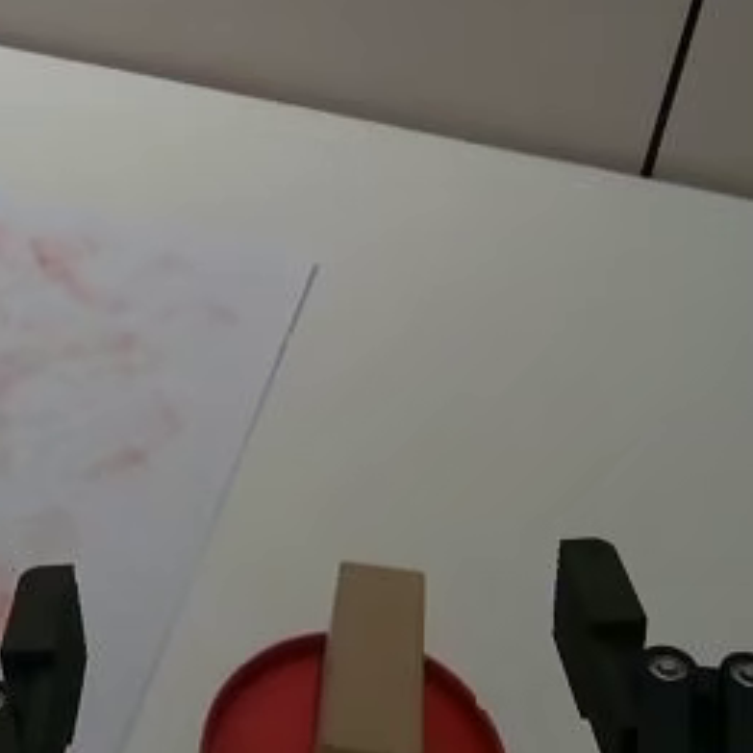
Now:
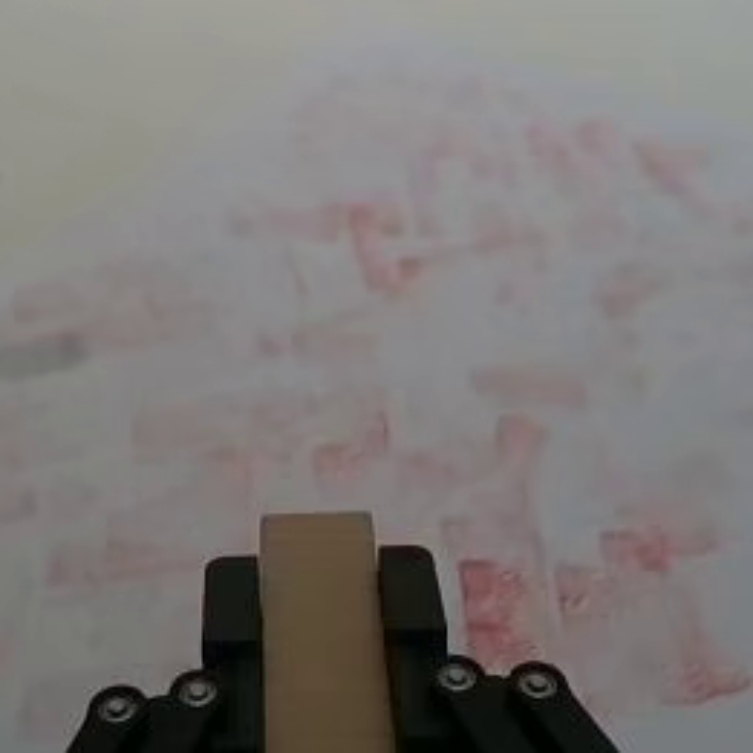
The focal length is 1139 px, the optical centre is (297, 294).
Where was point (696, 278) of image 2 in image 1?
[69, 356]
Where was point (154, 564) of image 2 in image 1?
out of view
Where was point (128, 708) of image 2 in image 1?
on the gripper
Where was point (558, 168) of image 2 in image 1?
out of view
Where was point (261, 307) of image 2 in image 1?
out of view
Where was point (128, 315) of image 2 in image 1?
out of view
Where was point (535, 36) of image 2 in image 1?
out of view
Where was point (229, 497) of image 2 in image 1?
out of view
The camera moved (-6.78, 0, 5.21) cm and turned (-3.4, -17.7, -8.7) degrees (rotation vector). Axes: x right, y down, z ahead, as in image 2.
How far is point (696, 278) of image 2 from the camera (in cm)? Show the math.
In image 1: (69, 356)
Lens distortion: small
With the camera's turn undone = (69, 356) rotated by (3.4, 17.7, 8.7) degrees = (422, 280)
Disparity in x = 422 − 696 = -274 px
Pixels from centre = 422 − 297 = 125 px
Depth = (focal length × move right − pixels from centre × move ahead) ÷ disparity = (1139 × (-6.78) − 125 × 5.21) ÷ (-274) = (-7722.42 − 651.25) ÷ (-274) = -8373.67 ÷ (-274) = 30.6 cm
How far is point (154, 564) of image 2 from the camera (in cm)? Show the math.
In image 1: out of view, so can't triangulate
Depth by eye ≈ 22.3 cm
